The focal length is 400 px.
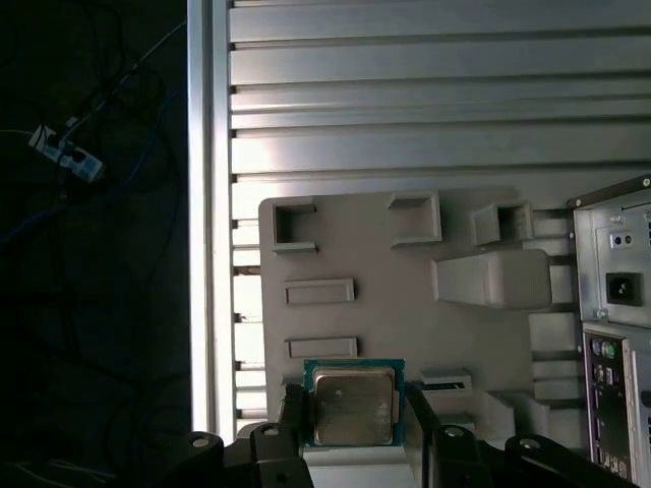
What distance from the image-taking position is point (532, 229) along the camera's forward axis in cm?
29.3

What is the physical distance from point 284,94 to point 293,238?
128 mm

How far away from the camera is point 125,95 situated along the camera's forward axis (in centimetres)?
119.5

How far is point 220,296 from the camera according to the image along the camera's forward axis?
340mm

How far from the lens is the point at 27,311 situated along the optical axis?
3.761 feet

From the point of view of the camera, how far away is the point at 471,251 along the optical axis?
0.332 metres

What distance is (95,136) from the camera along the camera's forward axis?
118.5cm

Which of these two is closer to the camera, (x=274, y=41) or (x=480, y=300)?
(x=480, y=300)

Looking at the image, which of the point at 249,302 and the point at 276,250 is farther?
the point at 249,302

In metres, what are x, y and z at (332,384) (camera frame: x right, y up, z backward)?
(0.002, -0.051, -0.150)

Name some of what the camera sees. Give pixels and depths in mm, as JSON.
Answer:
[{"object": "grey fixture plate", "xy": [335, 253], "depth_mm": 333}, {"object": "cpu", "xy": [354, 405], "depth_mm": 151}]

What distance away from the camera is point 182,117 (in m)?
1.189

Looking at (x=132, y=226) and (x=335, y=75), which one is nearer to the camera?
(x=335, y=75)

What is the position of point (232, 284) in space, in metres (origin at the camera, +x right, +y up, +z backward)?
(-0.079, -0.029, -0.340)

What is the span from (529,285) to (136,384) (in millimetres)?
1190

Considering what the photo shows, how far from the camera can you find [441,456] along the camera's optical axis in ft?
0.324

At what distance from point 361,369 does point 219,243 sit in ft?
0.733

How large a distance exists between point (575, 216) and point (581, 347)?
107 mm
